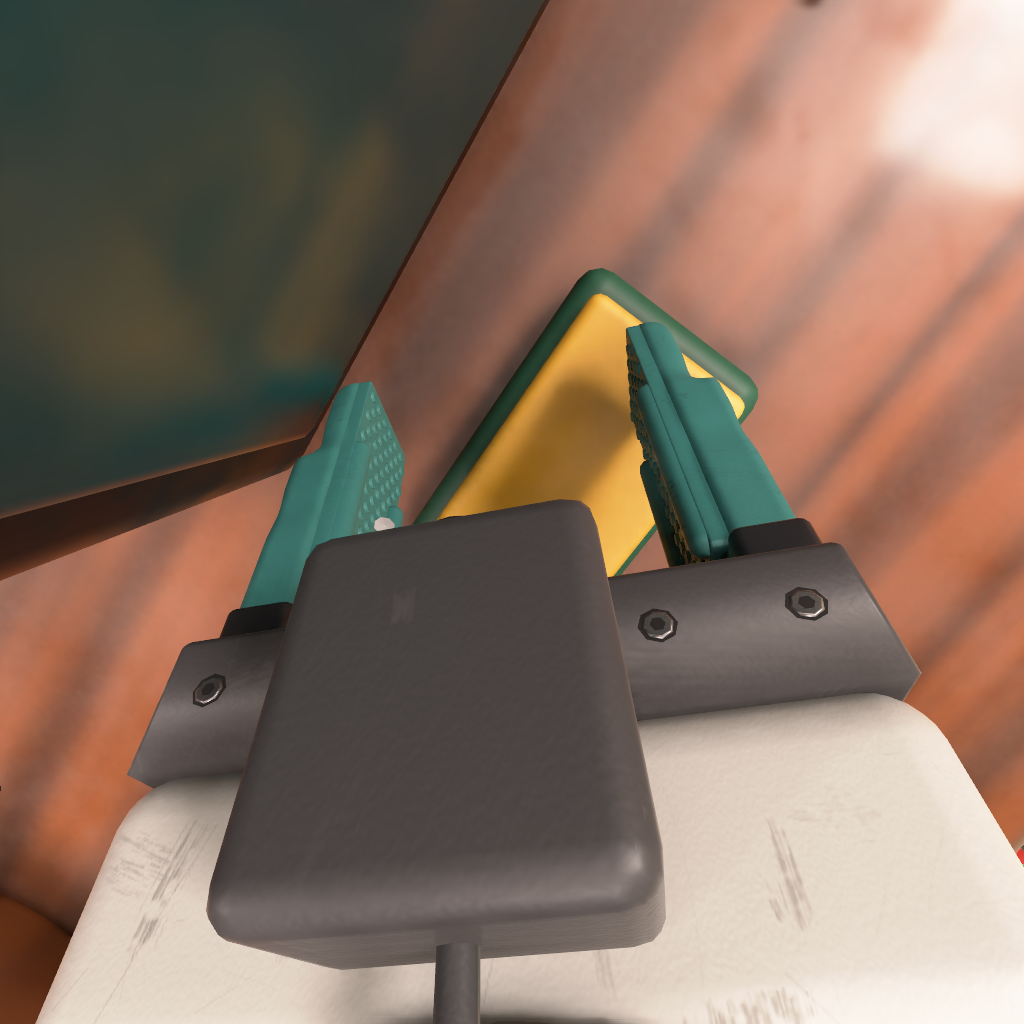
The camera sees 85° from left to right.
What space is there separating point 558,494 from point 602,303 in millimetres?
57

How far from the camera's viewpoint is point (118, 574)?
0.716 feet

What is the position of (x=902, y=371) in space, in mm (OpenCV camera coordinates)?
(137, -49, 193)

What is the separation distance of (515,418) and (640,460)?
0.132ft

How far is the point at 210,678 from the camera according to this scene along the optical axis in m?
0.077

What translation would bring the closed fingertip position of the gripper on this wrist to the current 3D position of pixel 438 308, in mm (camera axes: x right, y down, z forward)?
(-24, -39, 37)

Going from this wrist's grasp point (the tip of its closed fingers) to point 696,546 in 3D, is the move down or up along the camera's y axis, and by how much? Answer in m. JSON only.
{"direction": "down", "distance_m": 0.038}

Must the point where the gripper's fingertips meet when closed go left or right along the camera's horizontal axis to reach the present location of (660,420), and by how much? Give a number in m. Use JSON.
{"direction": "right", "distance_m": 0.032}

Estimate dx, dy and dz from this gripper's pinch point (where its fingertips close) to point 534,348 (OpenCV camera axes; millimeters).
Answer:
(9, -19, 19)

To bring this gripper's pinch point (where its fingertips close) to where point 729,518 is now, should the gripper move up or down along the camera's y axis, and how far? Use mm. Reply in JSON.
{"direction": "down", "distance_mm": 33}

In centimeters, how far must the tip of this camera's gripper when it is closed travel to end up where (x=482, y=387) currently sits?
4.6

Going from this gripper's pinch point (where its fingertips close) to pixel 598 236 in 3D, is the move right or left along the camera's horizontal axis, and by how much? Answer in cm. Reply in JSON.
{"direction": "right", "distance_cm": 3.1}

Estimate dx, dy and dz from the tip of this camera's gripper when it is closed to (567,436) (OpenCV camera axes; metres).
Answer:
(0.019, 0.009, 0.013)

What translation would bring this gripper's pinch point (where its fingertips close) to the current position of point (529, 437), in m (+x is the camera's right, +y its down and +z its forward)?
(0.007, 0.009, 0.013)

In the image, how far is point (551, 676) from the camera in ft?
0.141

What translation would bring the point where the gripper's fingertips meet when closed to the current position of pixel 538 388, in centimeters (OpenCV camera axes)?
(1.0, -0.5, 1.0)

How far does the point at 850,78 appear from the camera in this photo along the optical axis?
173mm

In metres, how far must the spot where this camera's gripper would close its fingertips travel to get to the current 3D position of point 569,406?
0.022

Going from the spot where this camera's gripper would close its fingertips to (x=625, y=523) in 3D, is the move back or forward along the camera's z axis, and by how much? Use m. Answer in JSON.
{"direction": "forward", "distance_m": 0.018}

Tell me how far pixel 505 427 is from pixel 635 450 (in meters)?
0.040
